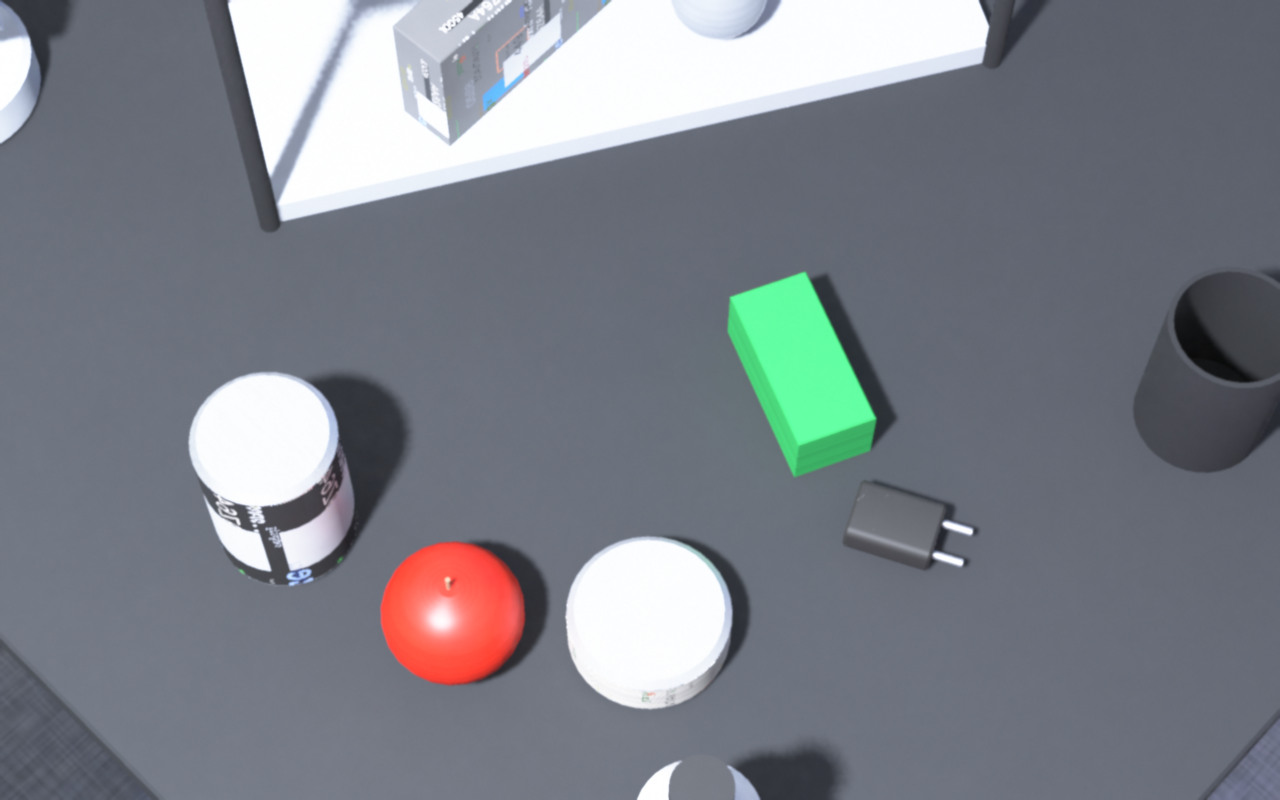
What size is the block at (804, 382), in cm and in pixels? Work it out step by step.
Actual span ~ 10.4 cm
Endpoints: (761, 286), (840, 460)
Apparent span = sqrt((840 - 761)**2 + (460 - 286)**2) = 191 px
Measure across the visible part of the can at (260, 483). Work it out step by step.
Actual span ~ 7.2 cm
Endpoints: (206, 502), (344, 456)
Apparent span = sqrt((344 - 206)**2 + (502 - 456)**2) = 145 px
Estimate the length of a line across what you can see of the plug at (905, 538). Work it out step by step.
Actual span ~ 3.7 cm
Endpoints: (898, 562), (919, 497)
Apparent span = sqrt((919 - 898)**2 + (562 - 497)**2) = 68 px
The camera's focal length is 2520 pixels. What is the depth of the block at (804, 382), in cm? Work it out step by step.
Depth = focal length * actual span / apparent span = 2520 * 10.4 / 191 = 137.2 cm
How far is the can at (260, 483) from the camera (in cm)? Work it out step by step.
Depth = focal length * actual span / apparent span = 2520 * 7.2 / 145 = 125.1 cm
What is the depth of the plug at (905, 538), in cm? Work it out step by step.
Depth = focal length * actual span / apparent span = 2520 * 3.7 / 68 = 137.1 cm
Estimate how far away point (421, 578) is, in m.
1.263
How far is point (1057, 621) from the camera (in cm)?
132.4
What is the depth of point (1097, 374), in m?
1.391
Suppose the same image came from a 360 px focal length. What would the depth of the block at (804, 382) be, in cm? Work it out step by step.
Depth = focal length * actual span / apparent span = 360 * 10.4 / 191 = 19.6 cm
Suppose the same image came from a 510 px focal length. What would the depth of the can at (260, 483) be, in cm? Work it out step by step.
Depth = focal length * actual span / apparent span = 510 * 7.2 / 145 = 25.3 cm
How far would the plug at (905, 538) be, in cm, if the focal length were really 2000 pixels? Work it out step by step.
Depth = focal length * actual span / apparent span = 2000 * 3.7 / 68 = 108.8 cm
